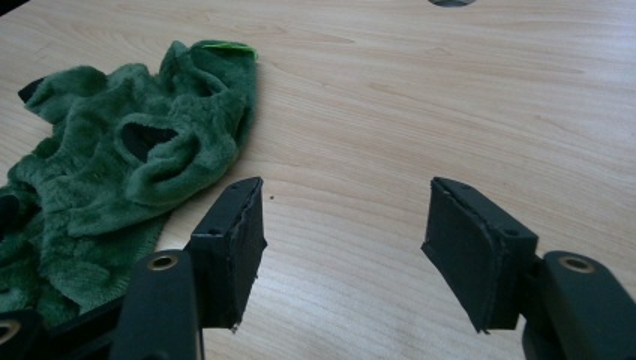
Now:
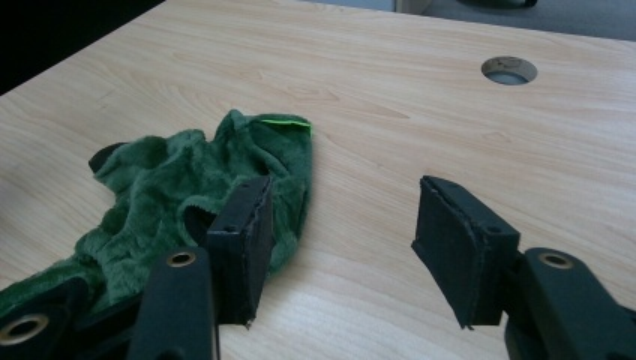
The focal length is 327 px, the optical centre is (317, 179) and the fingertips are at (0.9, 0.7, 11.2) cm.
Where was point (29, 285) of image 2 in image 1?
out of view
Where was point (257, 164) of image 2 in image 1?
[201, 89]
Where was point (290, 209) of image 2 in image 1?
[230, 117]
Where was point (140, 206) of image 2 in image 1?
[75, 128]
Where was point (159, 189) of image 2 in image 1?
[97, 115]
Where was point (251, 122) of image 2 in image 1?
[192, 48]
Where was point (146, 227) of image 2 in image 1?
[82, 147]
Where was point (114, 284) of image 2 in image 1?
[48, 199]
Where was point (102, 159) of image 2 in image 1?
[33, 87]
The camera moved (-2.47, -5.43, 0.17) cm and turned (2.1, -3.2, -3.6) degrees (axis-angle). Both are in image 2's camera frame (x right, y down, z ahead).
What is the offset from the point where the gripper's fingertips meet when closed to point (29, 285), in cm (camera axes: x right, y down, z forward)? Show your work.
Match in image 1: out of view, so can't triangulate
Estimated depth ≈ 21.0 cm
Right of the camera ≈ -18.7 cm
Down from the camera ≈ 6.9 cm
From the fingertips = (right, down, depth) − fingertips = (-18.7, 6.9, 21.0) − (0.9, 0.7, 11.2) = (-19.6, 6.2, 9.8) cm
Would the fingertips close on that exact spot? no
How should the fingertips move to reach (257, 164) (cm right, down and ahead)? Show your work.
Match in image 1: (201, 89)
Lens distortion: small
Corrected for the turn = (201, 89) rotated by (-2.1, 3.2, 3.6) degrees = (227, 97)
Shift in y = 97 − 164 = -67 px
Pixels from centre = 97 − 179 = -82 px
Depth = (focal length × move down − pixels from centre × move ahead) ÷ shift = (327 × (-5.43) − (-82) × 0.17) ÷ (-67) = (-1775.61 − (-13.94)) ÷ (-67) = -1761.67 ÷ (-67) = 26.3 cm
Right of the camera = (x − centre x) × depth ÷ focal length = (257 − 317) × 26.3 ÷ 327 = -4.8 cm
Down from the camera = (y − centre y) × depth ÷ focal length = (164 − 179) × 26.3 ÷ 327 = -1.2 cm
From the fingertips = (right, down, depth) − fingertips = (-4.8, -1.2, 26.3) − (0.9, 0.7, 11.2) = (-5.7, -1.9, 15.1) cm
Would the fingertips close on that exact spot? no
